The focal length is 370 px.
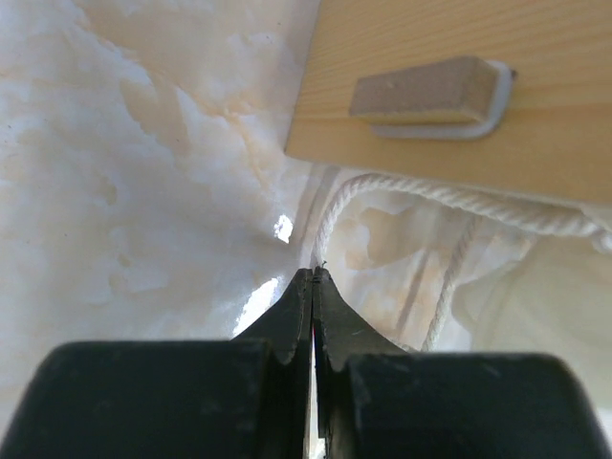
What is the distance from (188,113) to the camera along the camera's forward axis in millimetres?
129

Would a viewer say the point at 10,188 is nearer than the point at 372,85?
No

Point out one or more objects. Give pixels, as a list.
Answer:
- white cord [450, 197]

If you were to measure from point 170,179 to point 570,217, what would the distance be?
0.394ft

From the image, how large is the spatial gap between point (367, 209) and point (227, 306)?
75mm

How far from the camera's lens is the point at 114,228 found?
0.415 feet

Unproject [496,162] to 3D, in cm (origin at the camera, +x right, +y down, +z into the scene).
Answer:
(3.3, -1.2, 6.5)

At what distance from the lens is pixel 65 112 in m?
0.113

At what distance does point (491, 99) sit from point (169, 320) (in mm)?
129

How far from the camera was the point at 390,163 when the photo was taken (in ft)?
0.296

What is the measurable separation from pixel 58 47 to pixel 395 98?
101 millimetres

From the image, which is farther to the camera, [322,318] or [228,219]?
[228,219]

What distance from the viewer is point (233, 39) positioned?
13.0cm

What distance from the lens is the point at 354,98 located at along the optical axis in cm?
9.2

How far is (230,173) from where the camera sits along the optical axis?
140 mm

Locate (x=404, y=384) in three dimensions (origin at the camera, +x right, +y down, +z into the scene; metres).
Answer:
(0.008, 0.013, 0.031)

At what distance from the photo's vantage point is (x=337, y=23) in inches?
4.99

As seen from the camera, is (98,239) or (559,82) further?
(98,239)
